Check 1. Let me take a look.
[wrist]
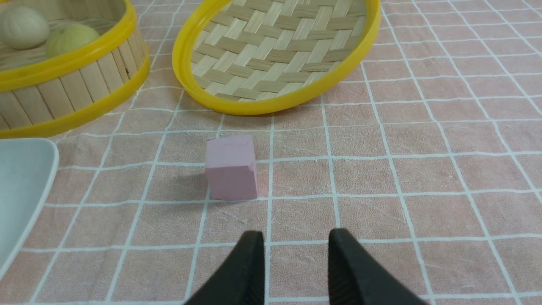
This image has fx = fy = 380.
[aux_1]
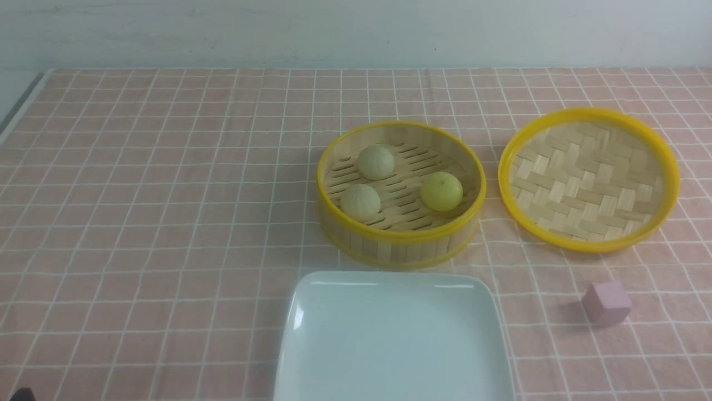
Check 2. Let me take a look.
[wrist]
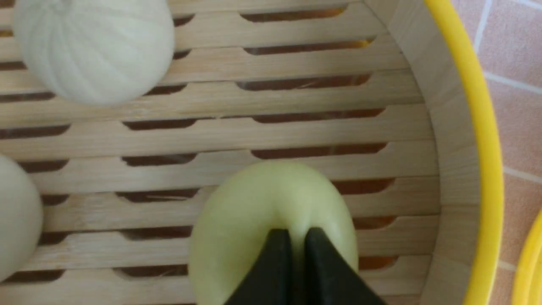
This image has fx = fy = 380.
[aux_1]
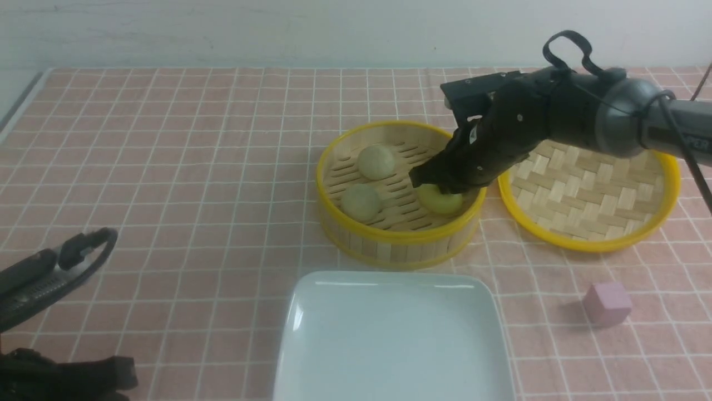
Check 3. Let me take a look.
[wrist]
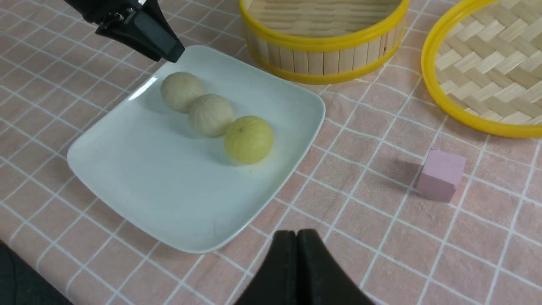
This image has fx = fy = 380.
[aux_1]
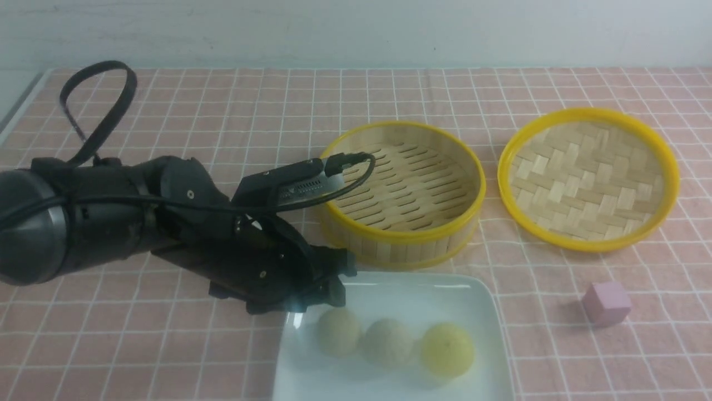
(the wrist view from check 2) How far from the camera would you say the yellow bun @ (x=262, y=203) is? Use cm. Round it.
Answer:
12 cm
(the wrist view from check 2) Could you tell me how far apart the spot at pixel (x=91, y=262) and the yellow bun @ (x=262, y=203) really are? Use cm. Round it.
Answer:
8 cm
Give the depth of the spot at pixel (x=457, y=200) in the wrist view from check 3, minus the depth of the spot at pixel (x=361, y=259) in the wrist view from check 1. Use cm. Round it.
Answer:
29 cm
